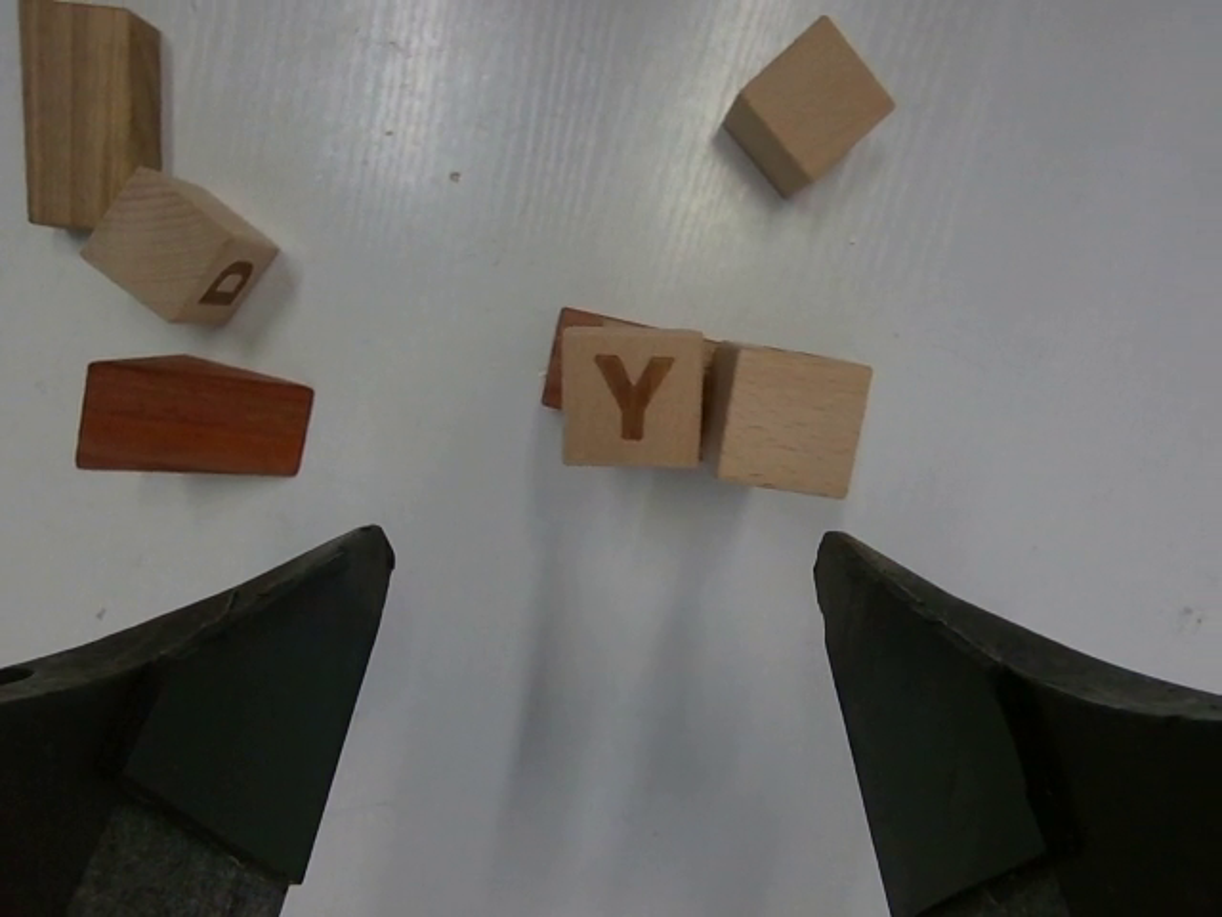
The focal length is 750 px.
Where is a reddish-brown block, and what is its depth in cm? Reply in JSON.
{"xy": [159, 411], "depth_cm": 20.5}
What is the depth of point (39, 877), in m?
0.066
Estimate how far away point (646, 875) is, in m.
0.265
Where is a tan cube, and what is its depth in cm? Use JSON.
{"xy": [167, 239], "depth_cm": 19.8}
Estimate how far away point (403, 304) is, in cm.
23.0
